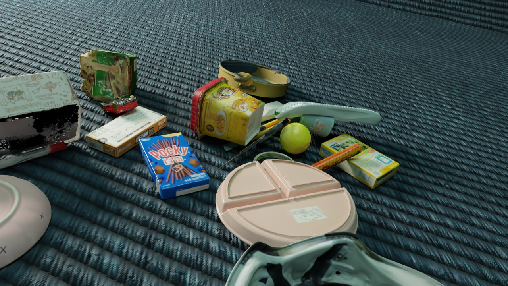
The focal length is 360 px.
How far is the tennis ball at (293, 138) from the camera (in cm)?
75.9
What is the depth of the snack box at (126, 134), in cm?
73.8
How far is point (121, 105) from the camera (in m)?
0.775
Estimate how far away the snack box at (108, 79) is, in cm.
86.4
